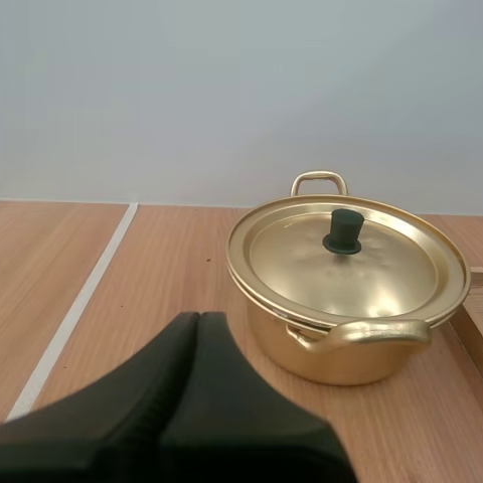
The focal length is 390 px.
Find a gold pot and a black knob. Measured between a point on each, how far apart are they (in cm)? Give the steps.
Gold pot: pixel (348, 281), depth ≈ 25.6 cm
Black knob: pixel (346, 223), depth ≈ 26.5 cm
Gap in the image plane ≈ 3.8 cm
Depth gap = 26.5 - 25.6 = 0.9 cm
Distance = √(gap in the image plane² + depth gap²) = √(3.8² + 0.9²) = 3.9 cm
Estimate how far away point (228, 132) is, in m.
0.446
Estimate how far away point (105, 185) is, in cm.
48.6
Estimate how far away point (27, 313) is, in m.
0.324
